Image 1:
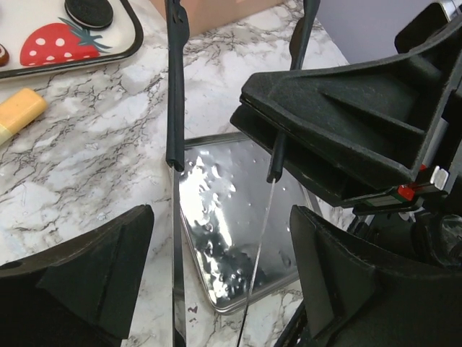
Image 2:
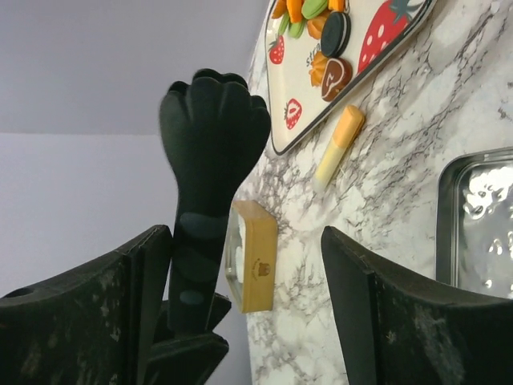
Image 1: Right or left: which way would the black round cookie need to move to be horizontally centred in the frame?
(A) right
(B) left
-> A
